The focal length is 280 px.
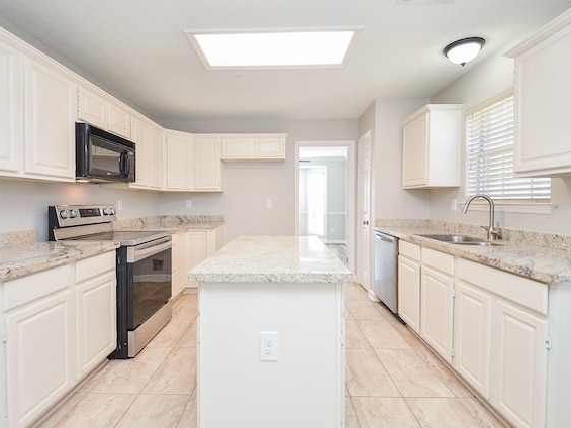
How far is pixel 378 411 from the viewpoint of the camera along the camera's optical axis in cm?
169

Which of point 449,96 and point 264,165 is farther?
point 264,165

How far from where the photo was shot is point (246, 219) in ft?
14.3

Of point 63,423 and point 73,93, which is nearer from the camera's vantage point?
point 63,423

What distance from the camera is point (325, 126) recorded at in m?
4.33

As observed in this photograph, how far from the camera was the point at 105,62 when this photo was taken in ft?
8.20

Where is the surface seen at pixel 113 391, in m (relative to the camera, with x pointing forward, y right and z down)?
(1.82, -1.13, 1.16)

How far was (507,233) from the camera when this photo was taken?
2261 mm

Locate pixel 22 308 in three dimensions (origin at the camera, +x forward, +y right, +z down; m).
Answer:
(1.36, -1.30, 0.47)

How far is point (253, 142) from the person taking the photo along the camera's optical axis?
402 centimetres

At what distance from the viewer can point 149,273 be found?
2.45 m

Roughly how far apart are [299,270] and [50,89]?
6.56 feet

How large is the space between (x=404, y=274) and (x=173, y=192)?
334cm

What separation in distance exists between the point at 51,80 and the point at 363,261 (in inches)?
151

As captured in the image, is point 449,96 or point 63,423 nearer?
point 63,423

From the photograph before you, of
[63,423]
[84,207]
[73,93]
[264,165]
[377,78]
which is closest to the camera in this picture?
[63,423]

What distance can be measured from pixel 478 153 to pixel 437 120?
50 centimetres

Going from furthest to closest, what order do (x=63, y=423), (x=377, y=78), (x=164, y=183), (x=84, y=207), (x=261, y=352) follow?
(x=164, y=183), (x=377, y=78), (x=84, y=207), (x=63, y=423), (x=261, y=352)

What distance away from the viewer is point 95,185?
110 inches

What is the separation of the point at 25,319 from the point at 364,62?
118 inches

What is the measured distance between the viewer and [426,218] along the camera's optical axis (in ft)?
11.5

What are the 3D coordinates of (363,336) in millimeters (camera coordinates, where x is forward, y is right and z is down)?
(2618, 707, 1122)

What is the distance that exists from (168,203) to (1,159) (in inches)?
109
